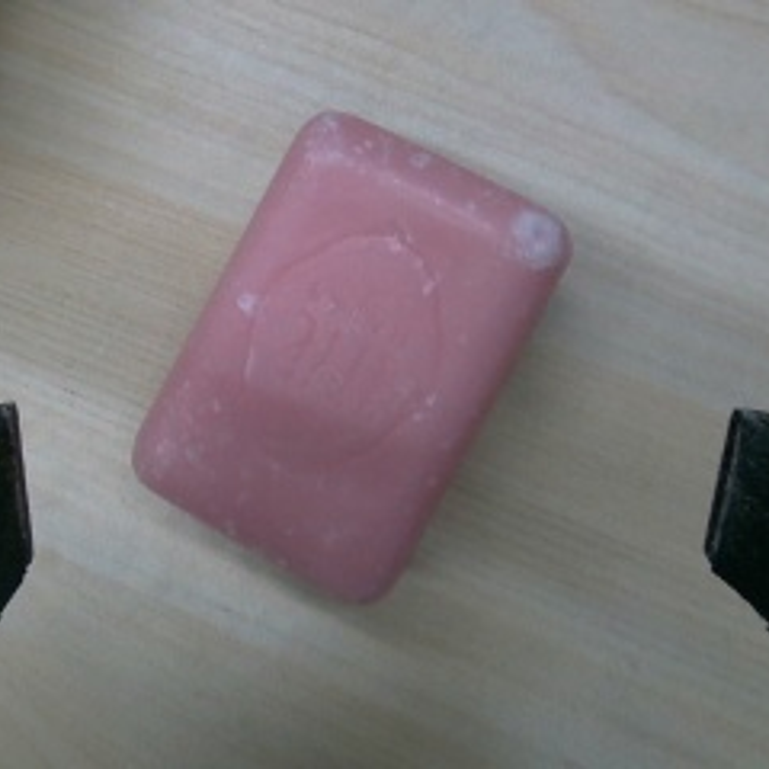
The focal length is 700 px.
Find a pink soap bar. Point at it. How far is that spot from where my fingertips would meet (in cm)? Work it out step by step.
Where the fingertips would meet: pixel (358, 424), depth ~ 11.2 cm
Pink soap bar: pixel (392, 277), depth ~ 11.7 cm
Forward = object depth - fingertip depth = 11.7 - 11.2 = 0.5 cm
Right of the fingertips ~ 0.6 cm
Down from the fingertips ~ -2.4 cm
Straight-line distance = sqrt(forward**2 + right**2 + down**2) = sqrt(0.5**2 + 0.6**2 + (-2.4)**2) = 2.5 cm
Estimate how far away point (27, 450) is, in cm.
15.6
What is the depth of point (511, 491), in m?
0.142
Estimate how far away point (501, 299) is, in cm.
11.4
